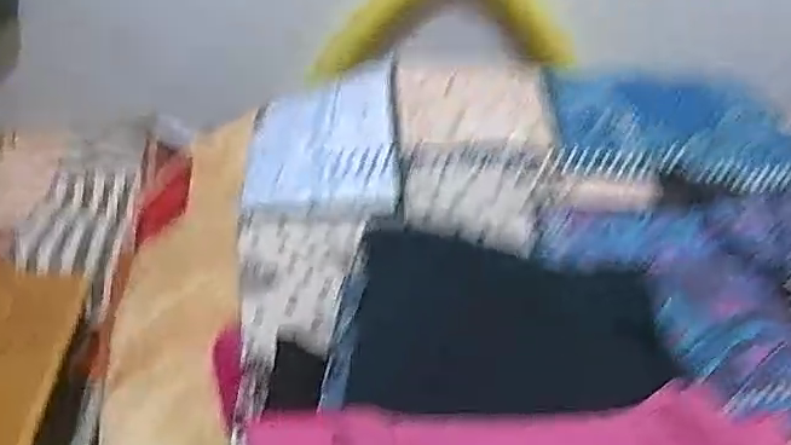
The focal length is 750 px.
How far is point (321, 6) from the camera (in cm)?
128.2
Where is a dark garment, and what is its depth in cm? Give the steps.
Position in the image: (455, 331)
Endpoints: (355, 314), (674, 363)
Size in the image = √((674 - 355)² + (363 - 314)²) = 323 px
Real size ≈ 17.7 cm
Depth = focal length · real size / size in the image = 750 · 17.7 / 323 = 41.1 cm
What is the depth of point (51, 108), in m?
1.34
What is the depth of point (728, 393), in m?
0.46
